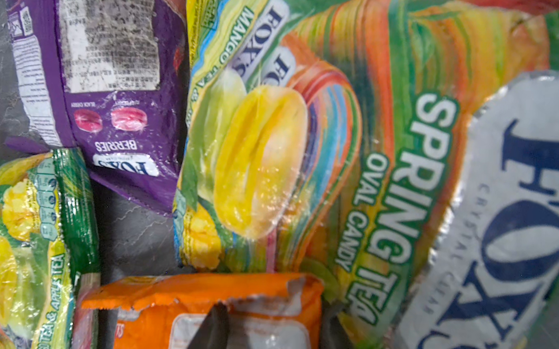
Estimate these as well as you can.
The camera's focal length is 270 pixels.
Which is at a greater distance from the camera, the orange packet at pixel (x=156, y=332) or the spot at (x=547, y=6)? The orange packet at pixel (x=156, y=332)
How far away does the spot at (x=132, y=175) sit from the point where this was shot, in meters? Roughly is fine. 0.15 meters
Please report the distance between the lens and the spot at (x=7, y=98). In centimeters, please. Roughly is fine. 21 centimeters
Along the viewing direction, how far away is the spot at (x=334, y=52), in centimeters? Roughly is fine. 8 centimeters
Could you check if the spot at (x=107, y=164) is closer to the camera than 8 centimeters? No
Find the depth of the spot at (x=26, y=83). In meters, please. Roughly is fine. 0.15 meters
